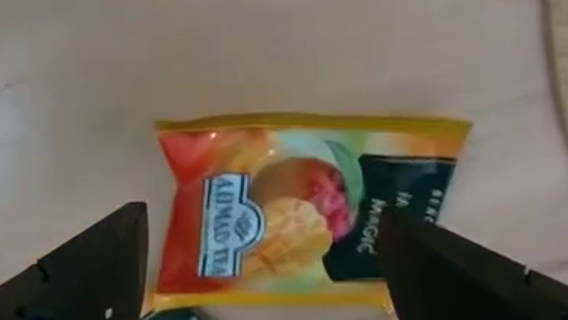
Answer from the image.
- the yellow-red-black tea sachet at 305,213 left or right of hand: Right.
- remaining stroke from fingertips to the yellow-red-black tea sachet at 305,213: 3 cm.
